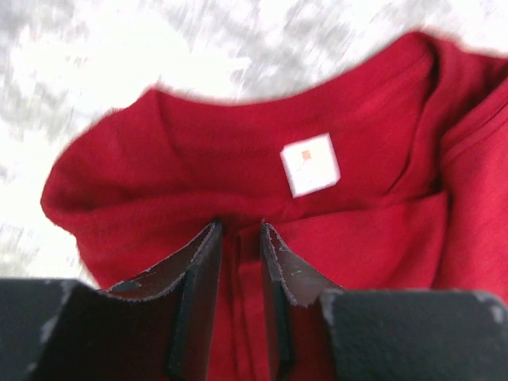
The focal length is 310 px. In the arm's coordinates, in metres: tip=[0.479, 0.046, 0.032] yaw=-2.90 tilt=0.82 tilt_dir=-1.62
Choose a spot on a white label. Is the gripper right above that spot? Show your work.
White label: at (309, 160)
Where the gripper would land: (235, 224)
Error right in the picture ≈ 0.040 m
Error up in the picture ≈ 0.033 m
Picture right, in the arm's axes = (cos(yaw), sin(yaw)) = (cos(-2.90), sin(-2.90)) = (-0.971, -0.239)
Picture up, in the arm's axes = (-sin(yaw), cos(yaw)) = (0.239, -0.971)
Move = error right * picture right + error up * picture up = 0.040 * (-0.971, -0.239) + 0.033 * (0.239, -0.971) = (-0.031, -0.042) m
New position = tip + move = (0.479, 0.046) + (-0.031, -0.042) = (0.448, 0.004) m
Distance to move = sqrt((-0.031)^2 + (-0.042)^2) = 0.052 m
Lined up (within 0.02 m)? 0.052 >= 0.02, so no
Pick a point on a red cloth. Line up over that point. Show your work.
Red cloth: at (413, 216)
Where the gripper would land: (235, 224)
Error right in the picture ≈ 0.100 m
Error up in the picture ≈ 0.002 m
Picture right, in the arm's axes = (cos(yaw), sin(yaw)) = (cos(-2.90), sin(-2.90)) = (-0.971, -0.239)
Picture up, in the arm's axes = (-sin(yaw), cos(yaw)) = (0.239, -0.971)
Move = error right * picture right + error up * picture up = 0.100 * (-0.971, -0.239) + 0.002 * (0.239, -0.971) = (-0.097, -0.026) m
New position = tip + move = (0.479, 0.046) + (-0.097, -0.026) = (0.382, 0.020) m
Distance to move = sqrt((-0.097)^2 + (-0.026)^2) = 0.100 m
Already lined up (within 0.02 m)? 0.100 >= 0.02, so no
